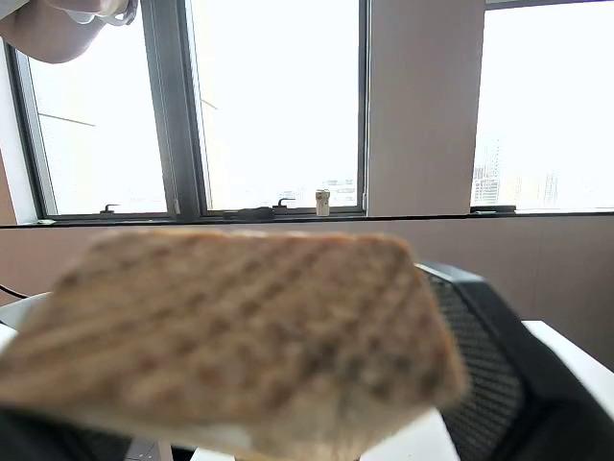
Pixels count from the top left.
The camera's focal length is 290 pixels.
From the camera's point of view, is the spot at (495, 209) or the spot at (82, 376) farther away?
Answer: The spot at (495, 209) is further.
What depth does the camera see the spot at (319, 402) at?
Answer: Approximately 5.6cm.
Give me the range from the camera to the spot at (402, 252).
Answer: Approximately 7.7cm.
